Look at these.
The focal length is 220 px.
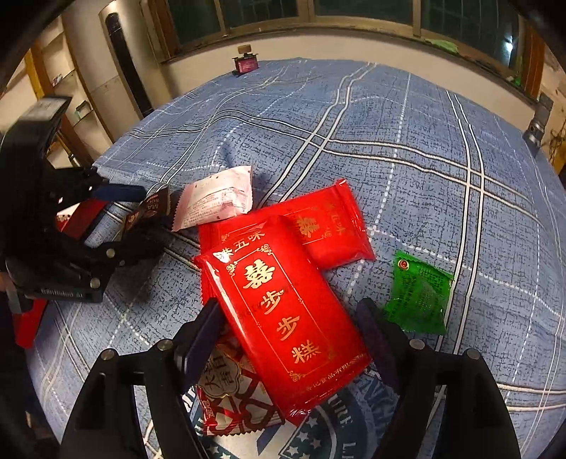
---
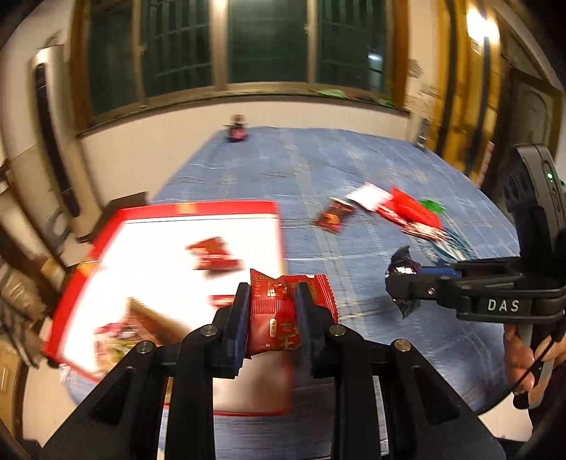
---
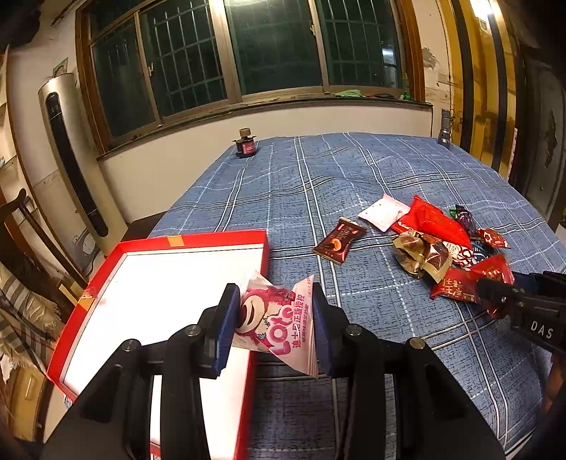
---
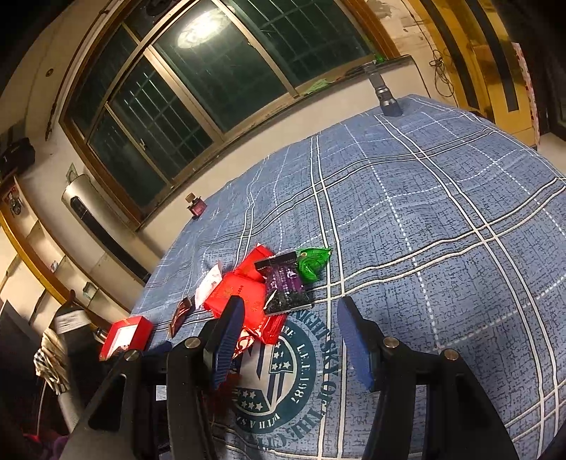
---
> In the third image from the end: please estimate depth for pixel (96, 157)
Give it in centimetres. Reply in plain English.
The camera depth at pixel (96, 157) is 135.6 centimeters.
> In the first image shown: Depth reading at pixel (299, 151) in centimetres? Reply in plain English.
Looking through the camera, pixel (299, 151) is about 18.7 centimeters away.
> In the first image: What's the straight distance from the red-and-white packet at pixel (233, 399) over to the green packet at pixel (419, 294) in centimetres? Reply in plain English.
In the real scene, the red-and-white packet at pixel (233, 399) and the green packet at pixel (419, 294) are separated by 11.5 centimeters, point to point.
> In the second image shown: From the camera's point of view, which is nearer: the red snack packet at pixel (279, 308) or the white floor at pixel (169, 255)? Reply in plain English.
Of the red snack packet at pixel (279, 308) and the white floor at pixel (169, 255), the lower depth value goes to the red snack packet.
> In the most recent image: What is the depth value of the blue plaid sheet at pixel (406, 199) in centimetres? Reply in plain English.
The camera's distance to the blue plaid sheet at pixel (406, 199) comes out to 20.2 centimeters.
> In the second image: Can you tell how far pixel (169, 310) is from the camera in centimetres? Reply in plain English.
Along the camera's viewing axis, pixel (169, 310) is 19.8 centimeters out.
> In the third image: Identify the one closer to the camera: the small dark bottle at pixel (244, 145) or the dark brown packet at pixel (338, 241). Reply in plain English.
Between the small dark bottle at pixel (244, 145) and the dark brown packet at pixel (338, 241), the lens is nearest to the dark brown packet.
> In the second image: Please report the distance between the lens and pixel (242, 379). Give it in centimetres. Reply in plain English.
The camera is separated from pixel (242, 379) by 14.8 centimeters.
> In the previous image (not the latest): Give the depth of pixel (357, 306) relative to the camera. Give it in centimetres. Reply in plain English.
Pixel (357, 306) is at a depth of 20.4 centimeters.
